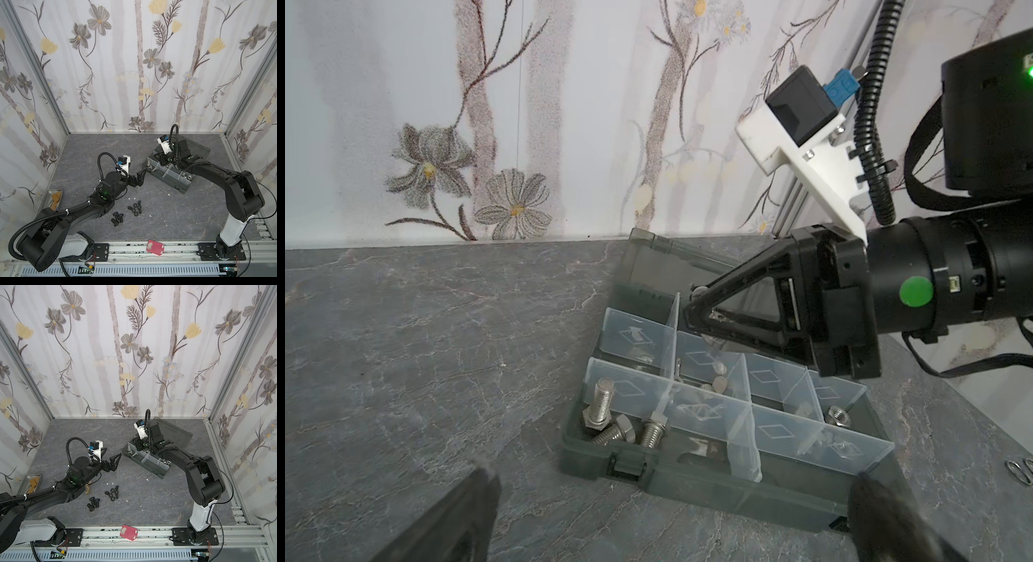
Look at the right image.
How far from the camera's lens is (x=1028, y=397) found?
515 mm

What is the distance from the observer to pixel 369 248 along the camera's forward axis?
15.32 inches

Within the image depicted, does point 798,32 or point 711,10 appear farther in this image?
point 798,32

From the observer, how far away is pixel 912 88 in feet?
1.987

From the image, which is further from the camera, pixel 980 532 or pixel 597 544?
pixel 980 532

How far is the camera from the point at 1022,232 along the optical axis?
15.1cm

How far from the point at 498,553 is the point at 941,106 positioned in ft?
1.132

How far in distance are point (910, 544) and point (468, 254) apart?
0.462 metres

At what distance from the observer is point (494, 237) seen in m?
0.495

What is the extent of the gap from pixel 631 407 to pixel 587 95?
14.72 inches

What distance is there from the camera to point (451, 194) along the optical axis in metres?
0.444

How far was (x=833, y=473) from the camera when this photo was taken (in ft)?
1.106

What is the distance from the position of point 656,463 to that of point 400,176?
405 millimetres

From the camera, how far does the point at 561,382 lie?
33.0 cm

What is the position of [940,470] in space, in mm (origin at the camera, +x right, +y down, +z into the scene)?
(314, 199, 381)

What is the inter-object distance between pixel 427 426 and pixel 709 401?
22.1 cm

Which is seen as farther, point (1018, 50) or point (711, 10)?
point (711, 10)

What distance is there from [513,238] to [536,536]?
37.1cm

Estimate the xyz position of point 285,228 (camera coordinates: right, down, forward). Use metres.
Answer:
(-0.388, -0.050, 0.379)

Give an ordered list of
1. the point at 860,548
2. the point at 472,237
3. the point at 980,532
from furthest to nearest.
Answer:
the point at 472,237 → the point at 980,532 → the point at 860,548

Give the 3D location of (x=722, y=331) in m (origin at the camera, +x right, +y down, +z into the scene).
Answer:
(0.039, 0.030, 0.216)

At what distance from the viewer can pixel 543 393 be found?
1.036ft

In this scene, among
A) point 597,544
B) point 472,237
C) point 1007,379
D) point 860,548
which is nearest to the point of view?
point 860,548
